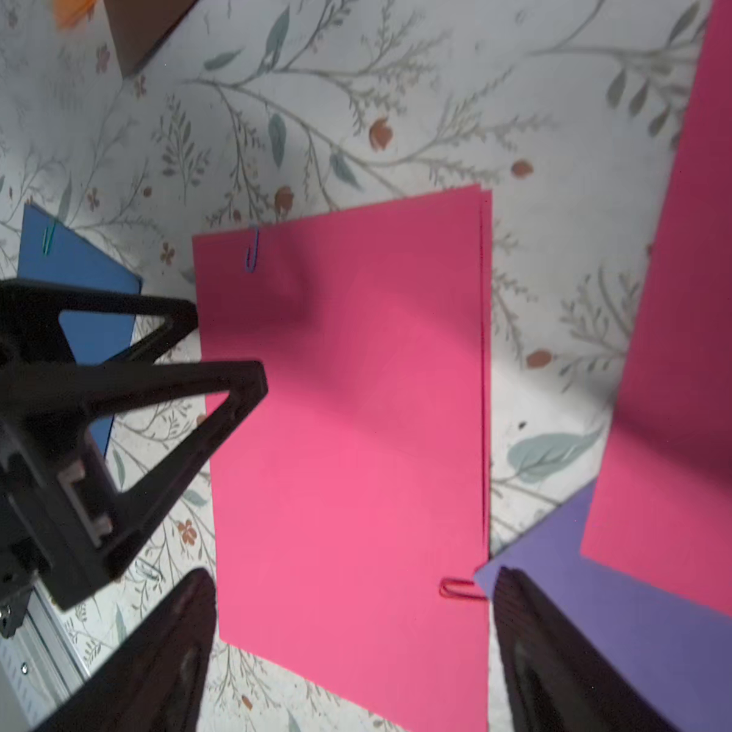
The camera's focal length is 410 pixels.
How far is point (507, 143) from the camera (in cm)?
14.2
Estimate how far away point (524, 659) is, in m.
0.08
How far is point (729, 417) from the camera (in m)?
0.12
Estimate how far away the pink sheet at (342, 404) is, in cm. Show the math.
Real span: about 20.7 cm
Edges: (342, 211), (342, 696)
Span in the image = 696 - 211 = 485 px
Depth = focal length * real span / span in the image = 410 * 20.7 / 485 = 17.5 cm
